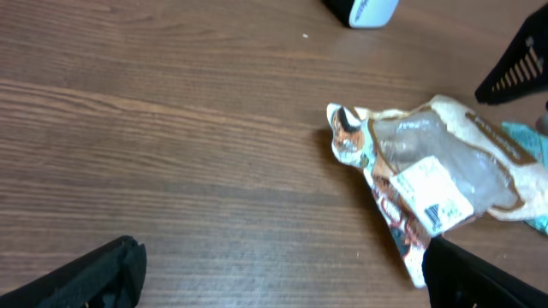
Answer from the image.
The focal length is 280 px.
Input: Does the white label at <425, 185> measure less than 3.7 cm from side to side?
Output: No
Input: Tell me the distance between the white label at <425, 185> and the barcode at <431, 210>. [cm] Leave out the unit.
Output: 2.0
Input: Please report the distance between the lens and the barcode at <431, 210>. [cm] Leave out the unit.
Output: 19.1
